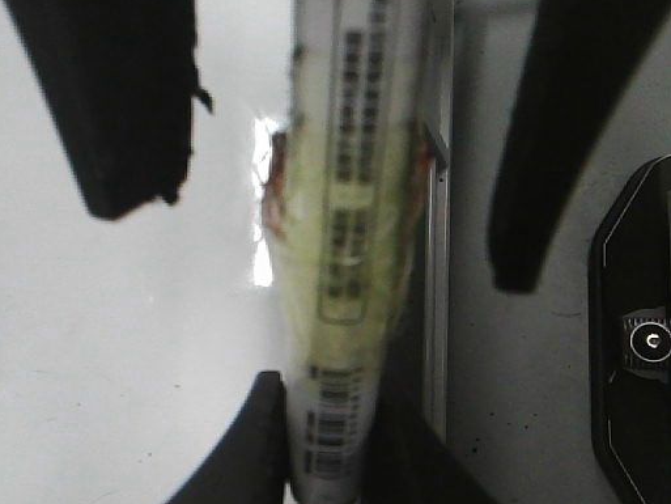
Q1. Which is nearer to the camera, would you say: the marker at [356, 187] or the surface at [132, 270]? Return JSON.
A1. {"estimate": "marker at [356, 187]"}

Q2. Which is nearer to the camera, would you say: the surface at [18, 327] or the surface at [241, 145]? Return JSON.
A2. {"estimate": "surface at [18, 327]"}

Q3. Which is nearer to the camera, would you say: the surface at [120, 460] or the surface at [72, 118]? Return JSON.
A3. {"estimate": "surface at [72, 118]"}

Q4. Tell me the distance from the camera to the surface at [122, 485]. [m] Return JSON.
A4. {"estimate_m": 0.196}

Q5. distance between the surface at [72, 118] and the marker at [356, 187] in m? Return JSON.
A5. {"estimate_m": 0.032}

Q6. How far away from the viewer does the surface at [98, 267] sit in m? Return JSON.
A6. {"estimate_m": 0.202}

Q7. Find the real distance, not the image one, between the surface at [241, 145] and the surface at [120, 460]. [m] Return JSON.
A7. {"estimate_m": 0.109}

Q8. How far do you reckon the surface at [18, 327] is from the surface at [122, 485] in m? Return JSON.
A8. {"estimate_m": 0.056}

